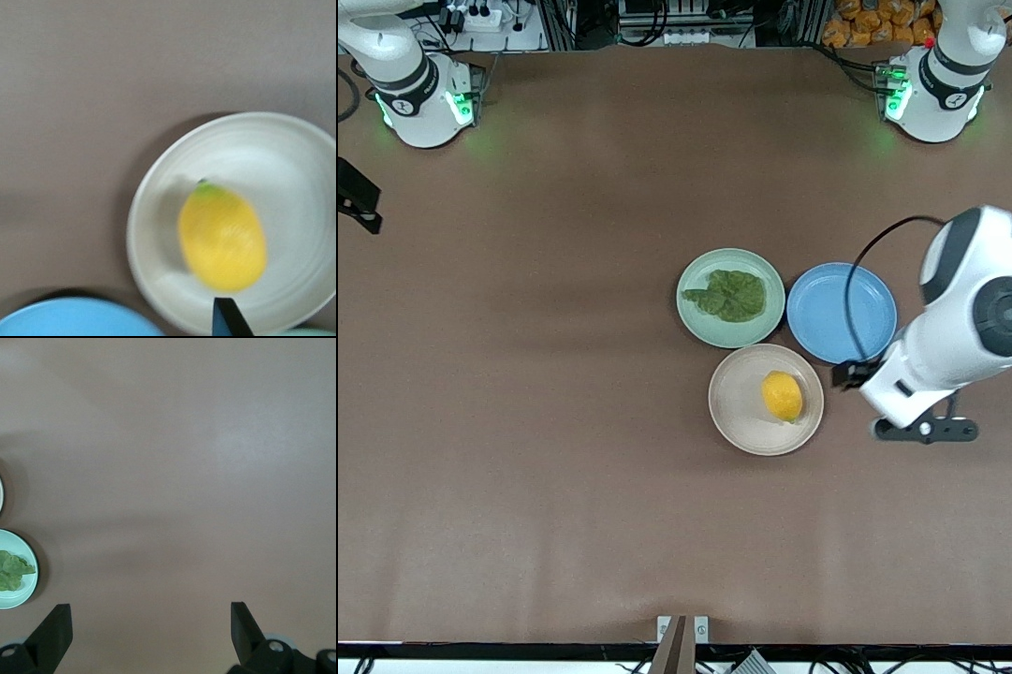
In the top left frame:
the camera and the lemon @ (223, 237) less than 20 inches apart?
yep
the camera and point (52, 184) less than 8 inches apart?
nope
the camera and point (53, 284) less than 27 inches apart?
yep
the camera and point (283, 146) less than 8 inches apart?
nope
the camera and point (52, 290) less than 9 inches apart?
nope
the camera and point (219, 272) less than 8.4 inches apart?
nope
